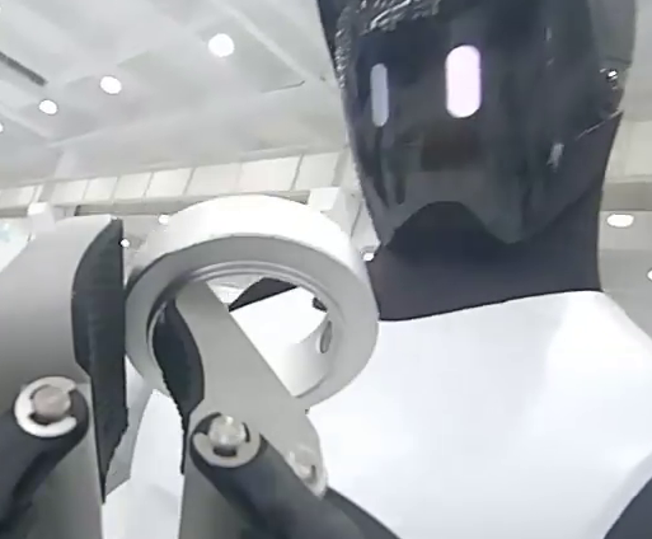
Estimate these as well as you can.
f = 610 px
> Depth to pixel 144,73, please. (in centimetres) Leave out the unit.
626.2
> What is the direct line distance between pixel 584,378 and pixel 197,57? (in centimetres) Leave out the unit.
615.4
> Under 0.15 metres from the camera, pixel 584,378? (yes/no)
no
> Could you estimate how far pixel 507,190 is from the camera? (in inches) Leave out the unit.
15.1
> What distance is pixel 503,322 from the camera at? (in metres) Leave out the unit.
0.345
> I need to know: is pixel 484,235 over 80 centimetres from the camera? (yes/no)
no
